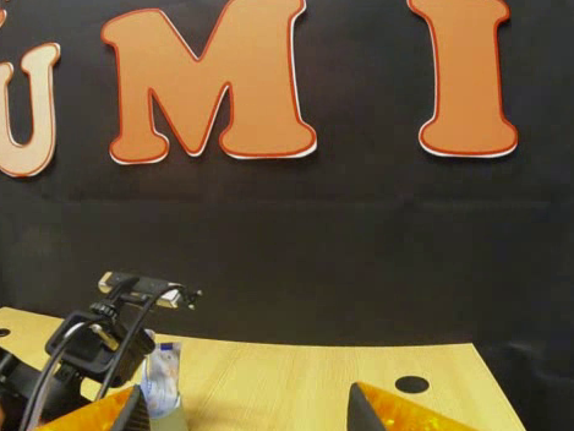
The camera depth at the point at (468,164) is 51 cm.
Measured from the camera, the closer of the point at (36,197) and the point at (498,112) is the point at (498,112).
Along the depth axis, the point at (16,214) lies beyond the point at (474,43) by 24 cm.
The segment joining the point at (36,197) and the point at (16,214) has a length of 9 cm.
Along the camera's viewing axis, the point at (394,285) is 59 cm out.
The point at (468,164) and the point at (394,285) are 24 cm apart.
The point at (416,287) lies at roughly 58 cm from the camera.
